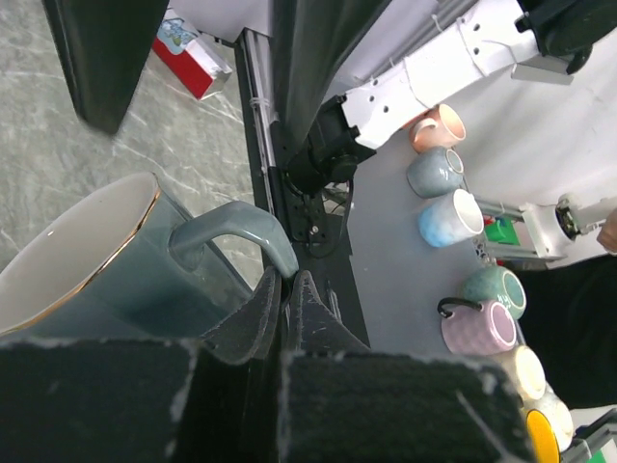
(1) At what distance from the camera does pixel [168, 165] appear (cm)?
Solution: Pixel [168, 165] sits about 45.7 centimetres away.
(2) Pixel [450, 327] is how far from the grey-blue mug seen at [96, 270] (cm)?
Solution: Roughly 61.4 centimetres in a straight line.
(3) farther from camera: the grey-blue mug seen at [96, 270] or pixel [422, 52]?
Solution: Pixel [422, 52], I'd say.
